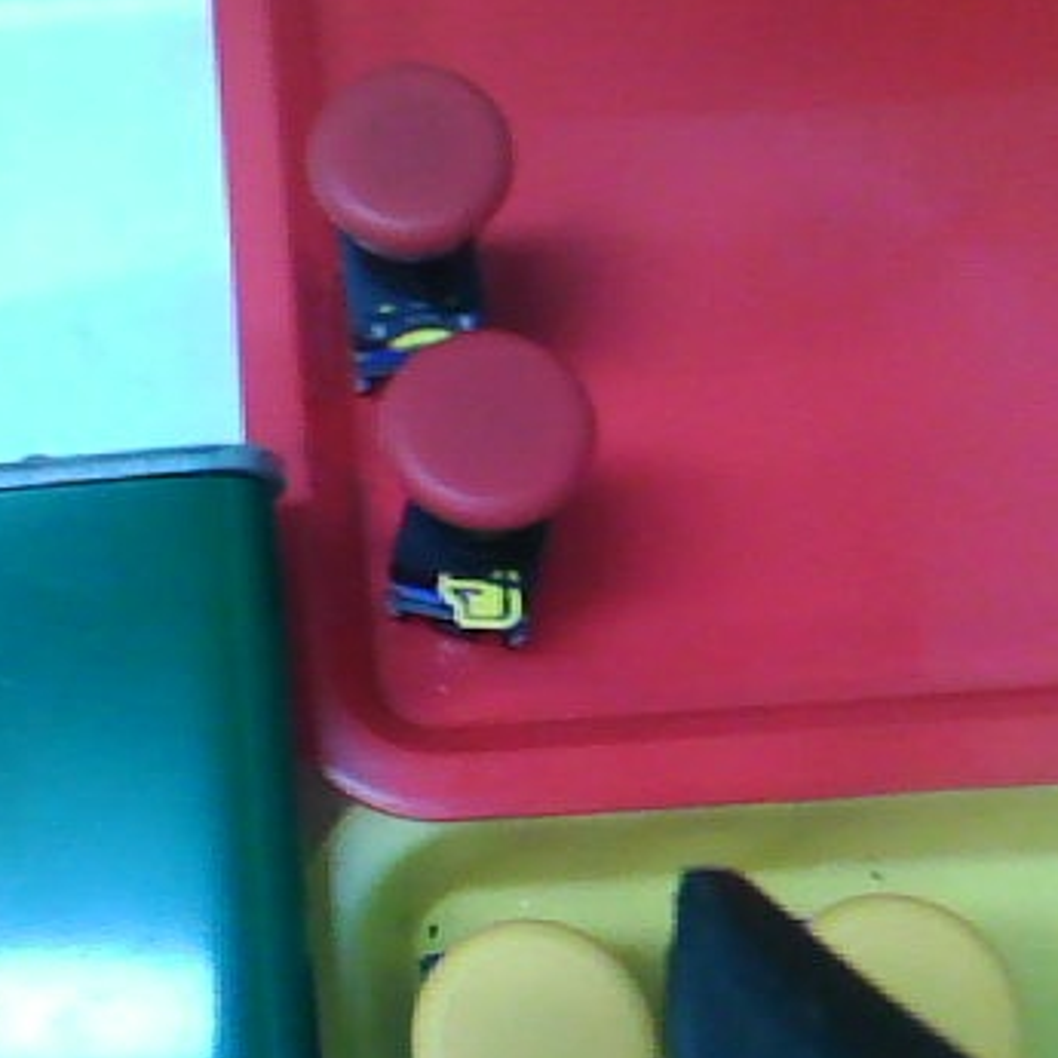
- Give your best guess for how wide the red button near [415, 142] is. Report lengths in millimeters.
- 37 millimeters.
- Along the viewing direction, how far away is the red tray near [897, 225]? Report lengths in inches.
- 14.0 inches.
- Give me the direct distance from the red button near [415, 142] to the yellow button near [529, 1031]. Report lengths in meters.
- 0.159 meters.
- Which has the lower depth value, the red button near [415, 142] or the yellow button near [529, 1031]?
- The yellow button.
